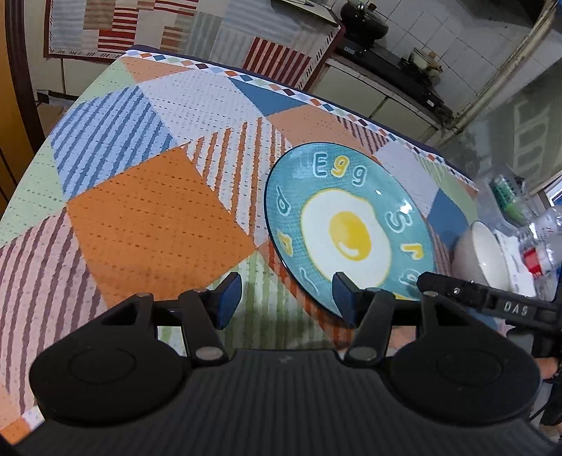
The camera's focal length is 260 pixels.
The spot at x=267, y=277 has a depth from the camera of 0.205 m.
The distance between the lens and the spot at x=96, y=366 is 0.043 m.
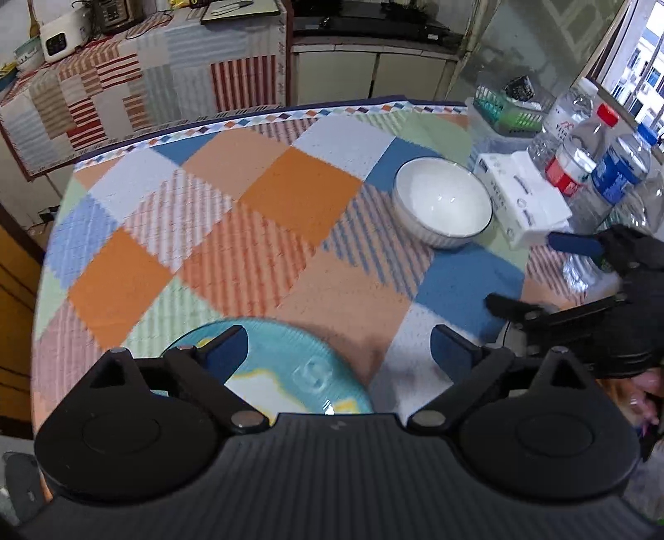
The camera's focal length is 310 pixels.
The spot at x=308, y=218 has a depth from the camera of 0.367 m.
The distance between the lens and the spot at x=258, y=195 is 0.379 m.
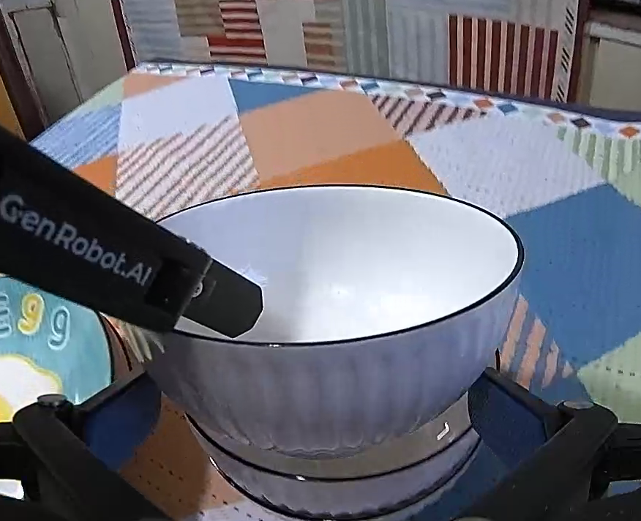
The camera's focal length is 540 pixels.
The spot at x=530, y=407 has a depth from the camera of 0.101 m.
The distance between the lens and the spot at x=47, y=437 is 0.076 m.
